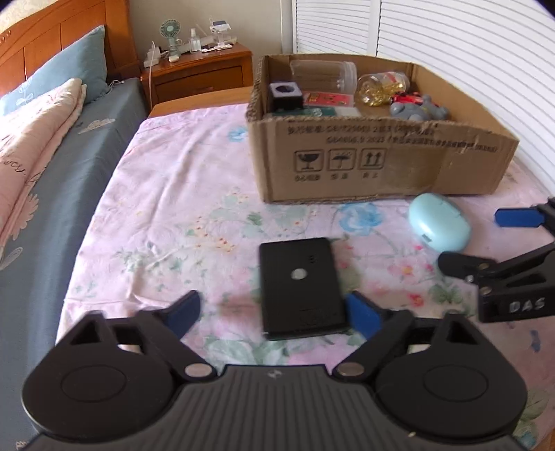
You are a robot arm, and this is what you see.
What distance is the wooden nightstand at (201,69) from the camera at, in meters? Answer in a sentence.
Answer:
The distance between the lens and the wooden nightstand at (201,69) is 0.876 m.
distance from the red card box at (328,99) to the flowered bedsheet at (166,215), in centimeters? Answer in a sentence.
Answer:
In the real scene, the red card box at (328,99) and the flowered bedsheet at (166,215) are separated by 23.2 cm, point to point.
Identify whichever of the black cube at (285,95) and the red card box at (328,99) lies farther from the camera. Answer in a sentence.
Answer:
Ranking the black cube at (285,95) and the red card box at (328,99) by depth, the farther comes out as the red card box.
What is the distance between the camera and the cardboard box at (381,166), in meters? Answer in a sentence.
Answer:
The camera sees the cardboard box at (381,166) at a depth of 0.181 m.
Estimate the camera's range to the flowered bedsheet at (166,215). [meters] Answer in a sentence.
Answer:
The flowered bedsheet at (166,215) sits 0.214 m from the camera.
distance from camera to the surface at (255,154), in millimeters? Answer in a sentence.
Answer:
In camera coordinates, the surface at (255,154) has a depth of 173 mm.
